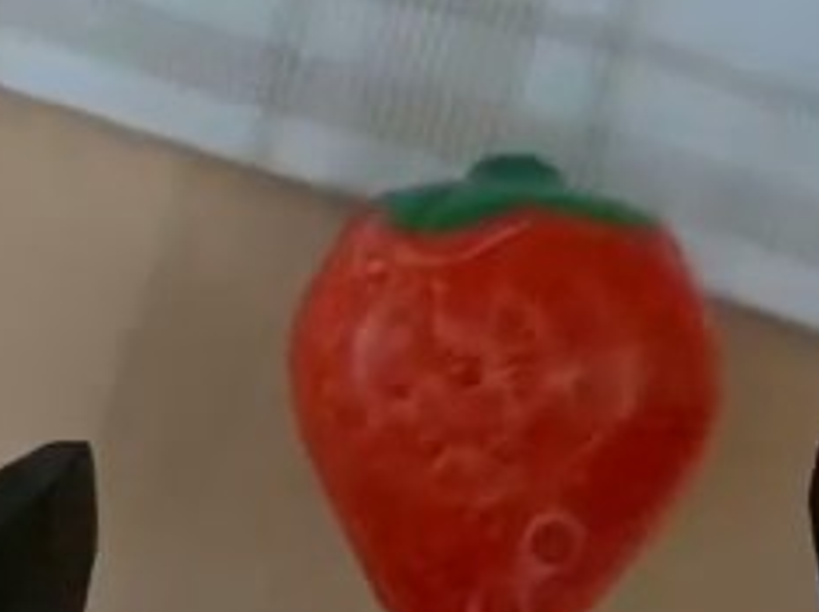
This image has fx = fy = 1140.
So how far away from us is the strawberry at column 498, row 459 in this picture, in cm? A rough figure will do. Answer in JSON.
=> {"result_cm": 10}
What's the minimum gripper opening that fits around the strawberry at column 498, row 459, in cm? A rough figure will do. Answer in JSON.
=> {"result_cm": 4}
